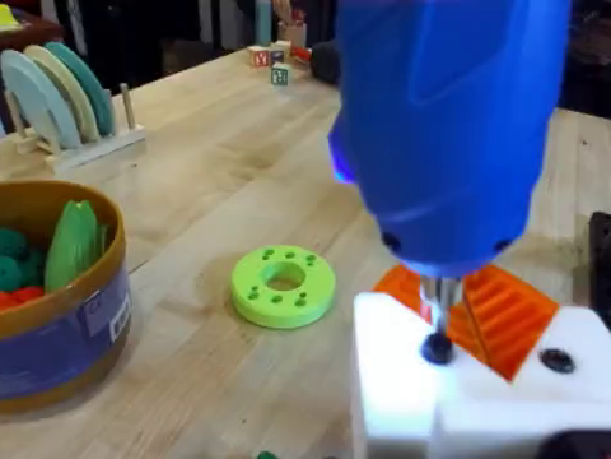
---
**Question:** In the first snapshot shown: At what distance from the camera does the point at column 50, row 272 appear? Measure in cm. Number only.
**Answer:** 29.3

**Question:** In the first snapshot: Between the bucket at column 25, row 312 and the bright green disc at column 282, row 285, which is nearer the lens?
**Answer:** bucket

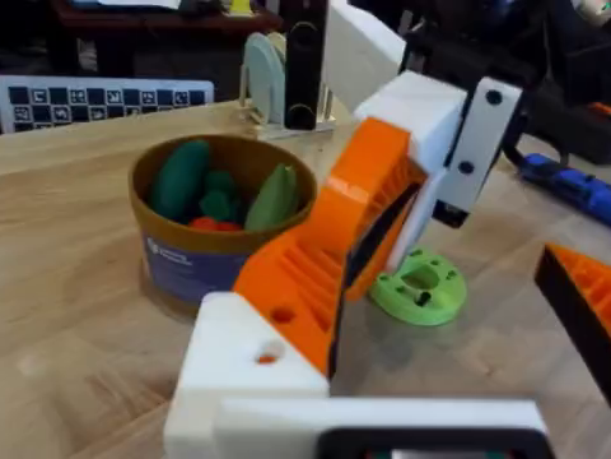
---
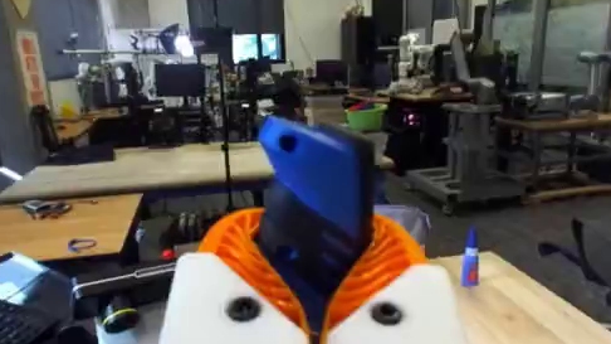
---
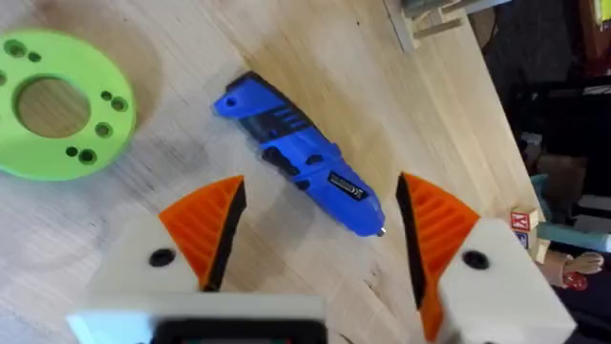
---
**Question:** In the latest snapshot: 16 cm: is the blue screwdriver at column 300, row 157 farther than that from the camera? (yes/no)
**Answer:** yes

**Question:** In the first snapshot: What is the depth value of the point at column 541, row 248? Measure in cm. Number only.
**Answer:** 48.2

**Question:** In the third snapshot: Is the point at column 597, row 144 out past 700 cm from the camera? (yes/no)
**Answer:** no

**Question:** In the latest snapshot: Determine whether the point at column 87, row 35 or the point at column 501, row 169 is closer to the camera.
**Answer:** point at column 87, row 35

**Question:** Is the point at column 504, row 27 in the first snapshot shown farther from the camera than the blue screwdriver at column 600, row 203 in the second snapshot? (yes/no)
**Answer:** no

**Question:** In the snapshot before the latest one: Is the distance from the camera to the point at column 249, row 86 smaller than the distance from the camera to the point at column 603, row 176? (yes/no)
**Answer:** no

